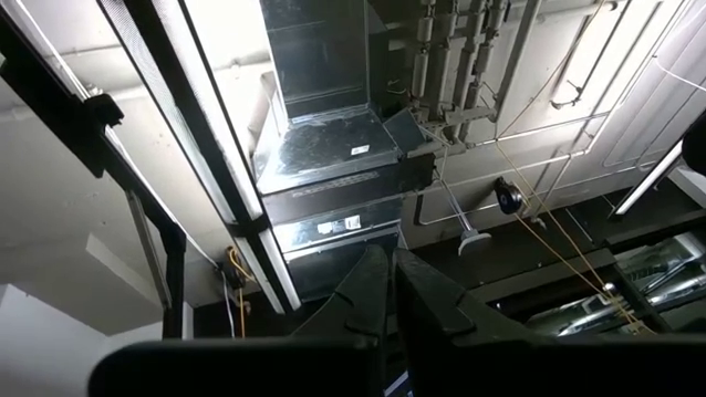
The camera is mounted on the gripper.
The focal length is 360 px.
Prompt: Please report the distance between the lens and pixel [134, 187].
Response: 2.7 feet

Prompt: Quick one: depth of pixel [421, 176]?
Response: 9.0 feet

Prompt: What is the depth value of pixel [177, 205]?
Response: 9.7 feet

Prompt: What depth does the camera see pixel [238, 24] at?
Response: 6.7 feet

